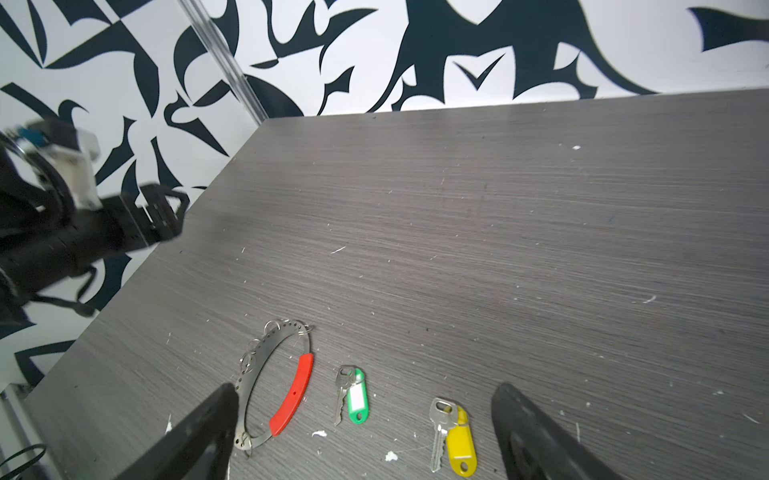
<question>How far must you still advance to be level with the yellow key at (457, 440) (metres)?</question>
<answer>0.073</answer>
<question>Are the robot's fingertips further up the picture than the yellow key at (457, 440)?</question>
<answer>yes</answer>
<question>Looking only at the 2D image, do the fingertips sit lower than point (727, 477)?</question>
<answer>no</answer>
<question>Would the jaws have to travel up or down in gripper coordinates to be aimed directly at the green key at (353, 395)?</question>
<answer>down</answer>
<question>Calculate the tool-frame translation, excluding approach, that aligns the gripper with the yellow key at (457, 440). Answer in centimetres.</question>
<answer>right 8.1, down 16.0</answer>
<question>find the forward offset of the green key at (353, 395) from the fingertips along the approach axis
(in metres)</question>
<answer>0.123</answer>
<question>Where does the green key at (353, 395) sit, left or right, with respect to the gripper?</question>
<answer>left</answer>
